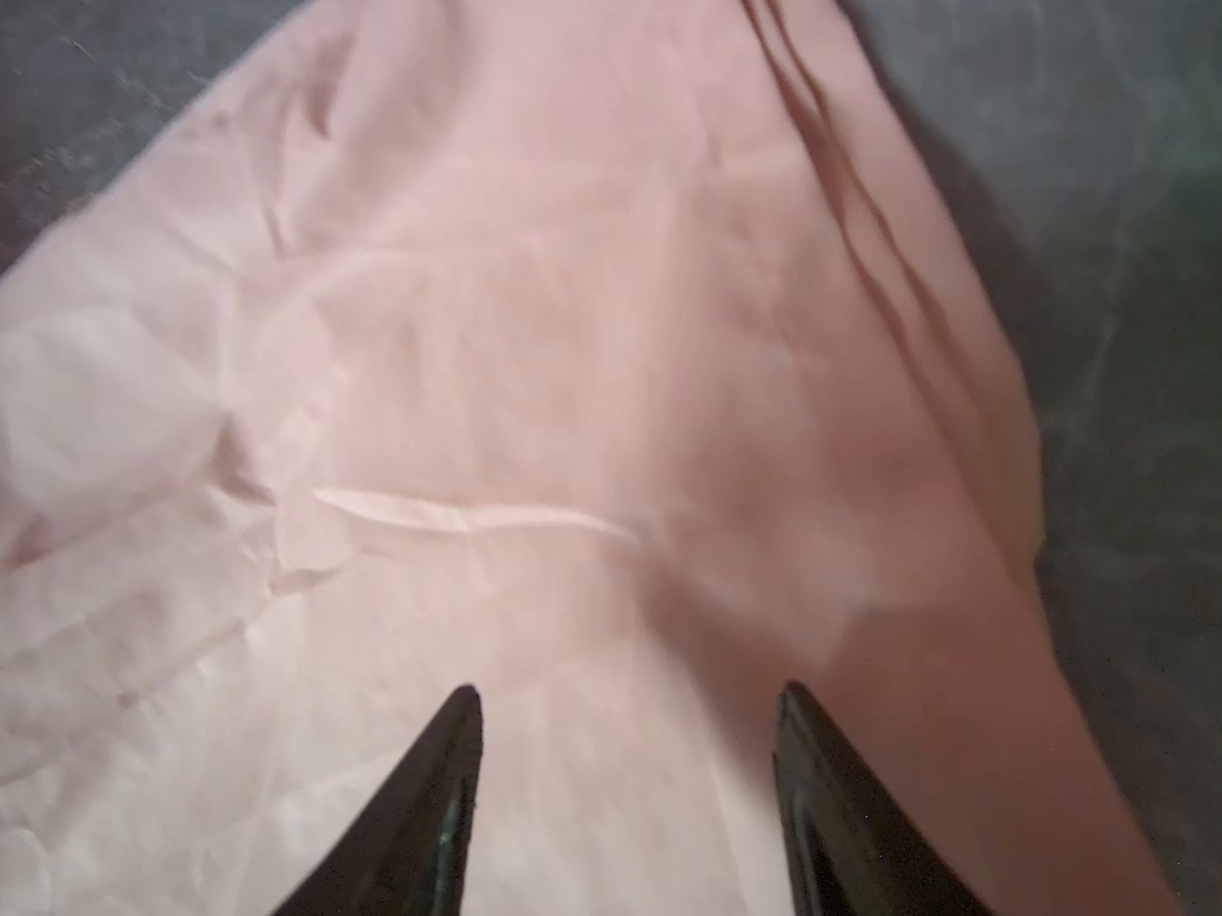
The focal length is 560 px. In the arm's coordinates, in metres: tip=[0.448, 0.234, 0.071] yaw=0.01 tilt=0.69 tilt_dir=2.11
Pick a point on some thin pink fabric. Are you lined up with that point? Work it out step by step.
Thin pink fabric: pixel (505, 372)
Spot straight below the gripper: (674, 660)
Offset right in the image ~ -0.039 m
Offset up in the image ~ 0.062 m
Image right, in the arm's axes = (cos(yaw), sin(yaw)) = (cos(0.01), sin(0.01)) = (1.000, 0.010)
Image up, in the arm's axes = (-sin(yaw), cos(yaw)) = (-0.010, 1.000)
Move = offset right * image right + offset up * image up = -0.039 * (1.000, 0.010) + 0.062 * (-0.010, 1.000) = (-0.040, 0.062) m
Target = tip + move = (0.448, 0.234) + (-0.040, 0.062) = (0.408, 0.296) m
Distance to move = sqrt((-0.040)**2 + 0.062**2) = 0.074 m
Lined up (within 0.02 m)? 0.074 >= 0.02, so no
